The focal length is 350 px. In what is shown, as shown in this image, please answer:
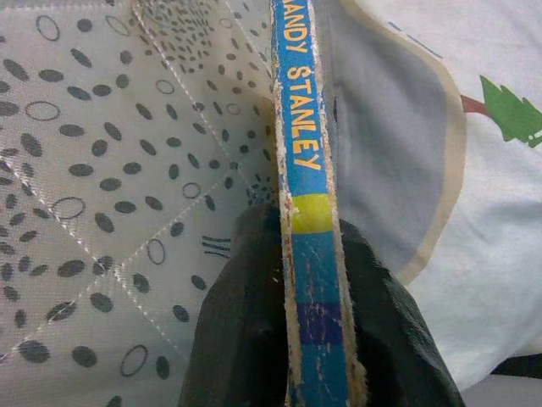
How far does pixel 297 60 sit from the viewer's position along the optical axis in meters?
0.080

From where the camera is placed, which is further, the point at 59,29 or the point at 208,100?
the point at 208,100

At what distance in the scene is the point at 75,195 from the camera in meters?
0.115

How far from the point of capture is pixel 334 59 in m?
0.233

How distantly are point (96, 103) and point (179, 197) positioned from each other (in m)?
0.047

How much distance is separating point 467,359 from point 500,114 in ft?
0.407

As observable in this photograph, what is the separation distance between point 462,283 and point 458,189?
1.84 inches

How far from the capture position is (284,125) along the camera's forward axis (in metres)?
0.073

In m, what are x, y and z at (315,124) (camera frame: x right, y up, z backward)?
(0.009, 0.016, -0.072)

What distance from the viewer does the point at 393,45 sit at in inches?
7.97

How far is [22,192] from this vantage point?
4.14 inches

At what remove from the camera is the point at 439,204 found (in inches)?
6.94

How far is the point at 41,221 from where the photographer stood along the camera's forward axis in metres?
0.106

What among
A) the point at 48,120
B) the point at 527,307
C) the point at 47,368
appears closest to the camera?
the point at 47,368

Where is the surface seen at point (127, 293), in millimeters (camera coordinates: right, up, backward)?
(-49, -31, -117)

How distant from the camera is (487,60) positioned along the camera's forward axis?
177 millimetres

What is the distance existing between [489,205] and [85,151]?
17.8 centimetres

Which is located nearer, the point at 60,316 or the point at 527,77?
the point at 60,316

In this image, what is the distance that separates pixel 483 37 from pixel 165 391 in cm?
22.1

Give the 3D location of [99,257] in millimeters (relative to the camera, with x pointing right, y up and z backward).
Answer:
(-57, -18, -114)

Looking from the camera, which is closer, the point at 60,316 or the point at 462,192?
the point at 60,316

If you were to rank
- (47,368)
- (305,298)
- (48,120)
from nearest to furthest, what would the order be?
(305,298), (47,368), (48,120)
